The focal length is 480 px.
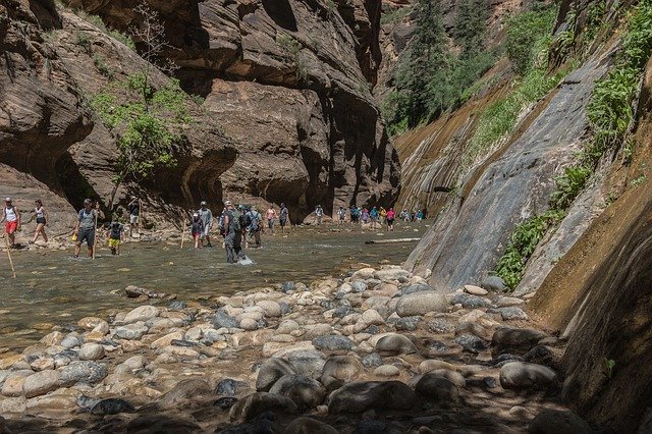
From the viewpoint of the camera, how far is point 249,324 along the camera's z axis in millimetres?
5922

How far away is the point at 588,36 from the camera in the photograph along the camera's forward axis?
1005 cm

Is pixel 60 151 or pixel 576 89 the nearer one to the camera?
pixel 576 89

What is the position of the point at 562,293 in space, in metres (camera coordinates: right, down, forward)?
(2.18, 0.71, 4.46)

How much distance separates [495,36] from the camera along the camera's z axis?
74.2 metres

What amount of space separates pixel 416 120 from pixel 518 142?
58.9 meters

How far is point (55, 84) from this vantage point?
62.1ft

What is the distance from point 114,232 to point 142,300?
8.08 metres

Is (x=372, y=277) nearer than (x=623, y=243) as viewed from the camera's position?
No

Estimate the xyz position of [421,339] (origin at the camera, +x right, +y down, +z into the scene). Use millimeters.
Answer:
(906, 1168, 4613)

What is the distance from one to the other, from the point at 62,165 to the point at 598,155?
20847mm

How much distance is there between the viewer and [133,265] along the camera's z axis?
486 inches

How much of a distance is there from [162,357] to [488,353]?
298 cm

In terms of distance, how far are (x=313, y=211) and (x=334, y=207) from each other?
386 cm

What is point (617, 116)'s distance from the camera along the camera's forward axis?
5902mm

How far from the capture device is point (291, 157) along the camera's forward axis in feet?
115

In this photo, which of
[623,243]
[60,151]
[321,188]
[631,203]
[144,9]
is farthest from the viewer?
[321,188]

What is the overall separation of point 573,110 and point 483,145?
14.7ft

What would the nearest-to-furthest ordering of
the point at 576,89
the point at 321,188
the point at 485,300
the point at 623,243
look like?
1. the point at 623,243
2. the point at 485,300
3. the point at 576,89
4. the point at 321,188

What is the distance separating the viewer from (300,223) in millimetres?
36562

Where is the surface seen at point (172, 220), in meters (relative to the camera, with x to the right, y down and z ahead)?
(-7.88, 0.18, 24.92)

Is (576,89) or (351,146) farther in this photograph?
(351,146)

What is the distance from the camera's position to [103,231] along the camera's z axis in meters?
20.0
